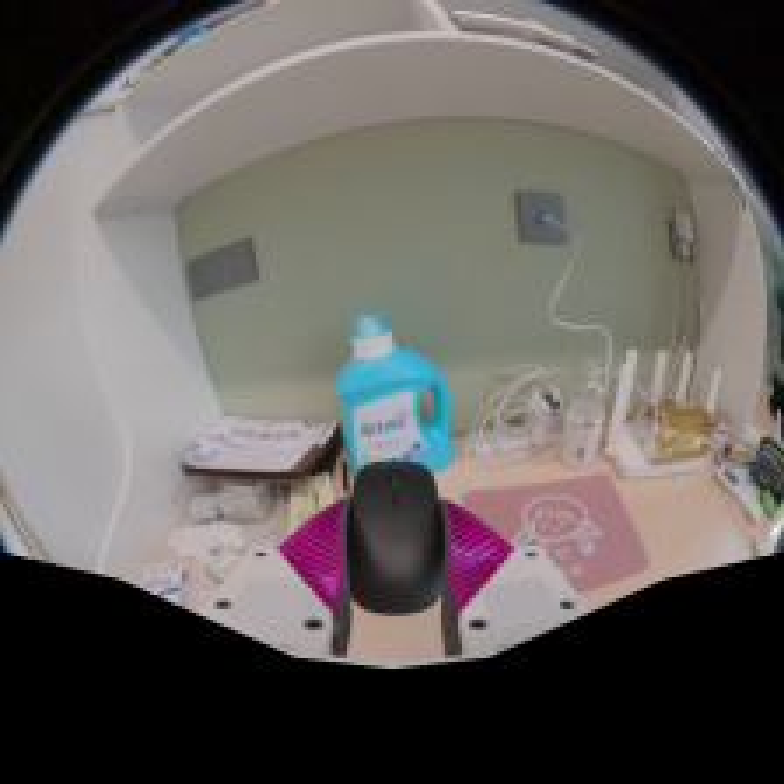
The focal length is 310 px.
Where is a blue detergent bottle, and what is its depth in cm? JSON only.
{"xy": [383, 386], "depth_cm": 42.8}
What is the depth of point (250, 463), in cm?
45.6
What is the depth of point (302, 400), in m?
0.610
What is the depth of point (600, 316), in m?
0.464
